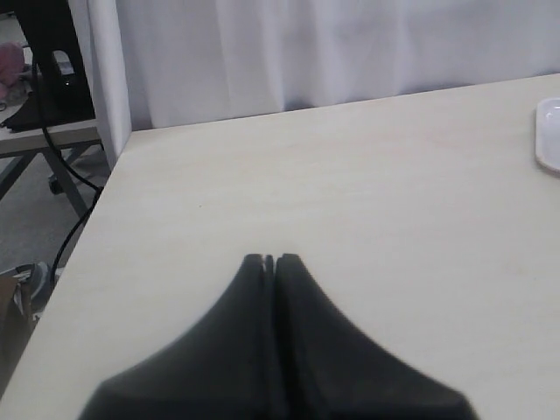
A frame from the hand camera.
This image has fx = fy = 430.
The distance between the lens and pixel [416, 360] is 11.5 in.
